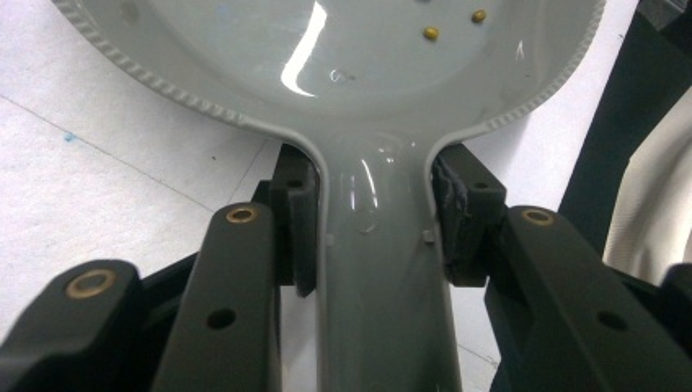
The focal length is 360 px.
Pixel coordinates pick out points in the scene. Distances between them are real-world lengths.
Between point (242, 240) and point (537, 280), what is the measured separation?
5.4 cm

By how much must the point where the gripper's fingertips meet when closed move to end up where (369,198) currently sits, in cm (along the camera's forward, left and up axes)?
(-1.7, -0.1, -0.5)

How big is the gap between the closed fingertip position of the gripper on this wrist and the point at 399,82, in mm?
35

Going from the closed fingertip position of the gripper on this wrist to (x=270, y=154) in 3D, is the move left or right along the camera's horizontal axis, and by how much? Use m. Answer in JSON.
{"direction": "left", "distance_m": 0.030}

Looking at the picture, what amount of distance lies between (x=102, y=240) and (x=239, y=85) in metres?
0.060

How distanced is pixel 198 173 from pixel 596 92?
0.159 metres

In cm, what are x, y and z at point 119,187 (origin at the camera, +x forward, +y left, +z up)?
(10.5, 6.8, 0.3)

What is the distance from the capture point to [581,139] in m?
0.142

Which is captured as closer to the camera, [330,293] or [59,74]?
[330,293]

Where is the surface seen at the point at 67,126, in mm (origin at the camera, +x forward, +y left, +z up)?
(105, 83, 21)

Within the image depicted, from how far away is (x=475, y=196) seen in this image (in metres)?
0.077

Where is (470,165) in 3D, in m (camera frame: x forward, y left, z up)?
(0.087, -0.031, 0.008)

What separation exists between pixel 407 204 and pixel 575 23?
0.081 m

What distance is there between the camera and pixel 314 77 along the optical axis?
0.110 metres

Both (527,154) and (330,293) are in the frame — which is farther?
(527,154)

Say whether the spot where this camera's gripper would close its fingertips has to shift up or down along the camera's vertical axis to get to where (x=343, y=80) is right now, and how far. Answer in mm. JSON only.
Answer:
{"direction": "up", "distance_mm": 32}

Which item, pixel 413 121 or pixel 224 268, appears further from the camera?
pixel 413 121

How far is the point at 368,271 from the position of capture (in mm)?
85

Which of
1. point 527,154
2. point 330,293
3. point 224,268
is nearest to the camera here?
point 224,268

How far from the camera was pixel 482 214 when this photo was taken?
0.079 meters

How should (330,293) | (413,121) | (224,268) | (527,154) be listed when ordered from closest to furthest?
(224,268)
(330,293)
(413,121)
(527,154)

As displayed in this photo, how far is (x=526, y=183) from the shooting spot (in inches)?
5.26

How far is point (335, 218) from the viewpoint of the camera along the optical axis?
0.294 ft

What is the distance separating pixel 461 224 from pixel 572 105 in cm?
10.1

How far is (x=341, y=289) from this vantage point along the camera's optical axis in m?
0.084

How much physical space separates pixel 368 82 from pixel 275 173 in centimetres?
4.8

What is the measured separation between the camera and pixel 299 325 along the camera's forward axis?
10.9 cm
